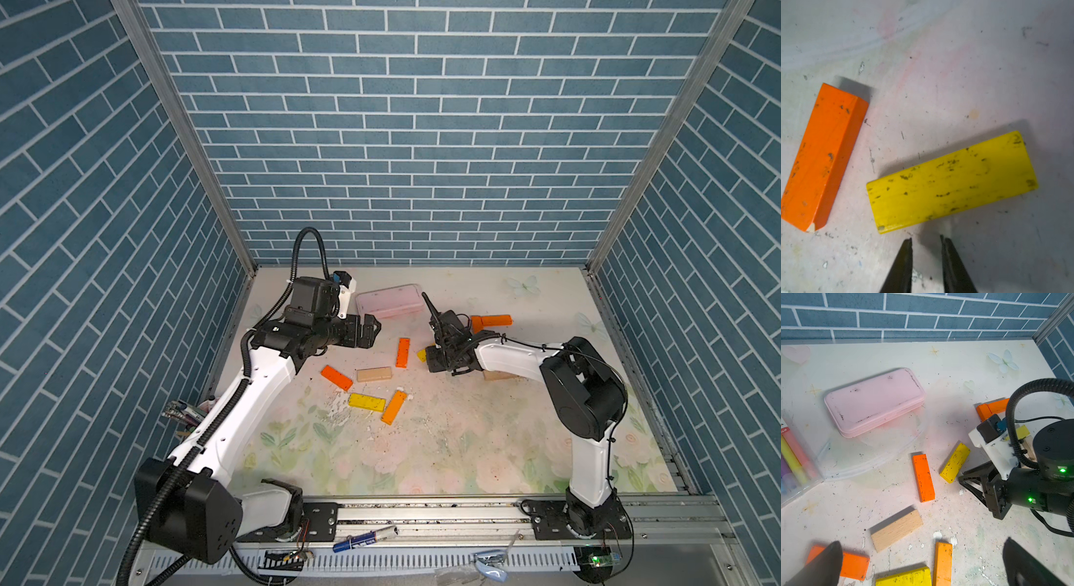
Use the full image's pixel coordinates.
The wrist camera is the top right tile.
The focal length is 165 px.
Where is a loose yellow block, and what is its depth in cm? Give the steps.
Position in the image: (952, 180)
Edges: (872, 211), (1029, 158)
Apparent size = sqrt((1029 - 872)^2 + (211 - 158)^2) = 166 px
True size ≈ 9.0 cm
Distance = focal length * true size / apparent size = 165 * 9.0 / 166 = 8.9 cm
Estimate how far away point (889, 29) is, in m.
0.117
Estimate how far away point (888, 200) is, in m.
0.096
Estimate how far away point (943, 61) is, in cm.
10.7
